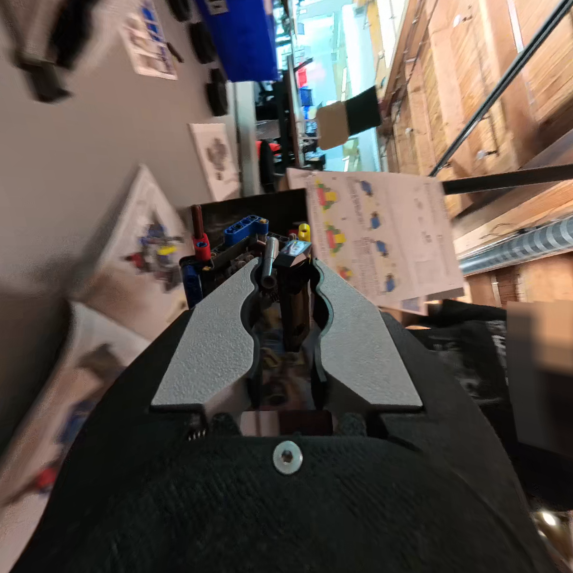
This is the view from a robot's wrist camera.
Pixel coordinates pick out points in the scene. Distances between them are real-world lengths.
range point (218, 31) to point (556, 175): 102 centimetres
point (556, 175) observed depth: 77 centimetres
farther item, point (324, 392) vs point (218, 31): point (218, 31)
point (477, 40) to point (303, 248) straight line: 573 centimetres
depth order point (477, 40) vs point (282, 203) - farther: point (477, 40)
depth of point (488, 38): 304 centimetres
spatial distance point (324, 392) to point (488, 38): 496 centimetres
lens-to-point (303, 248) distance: 13 centimetres
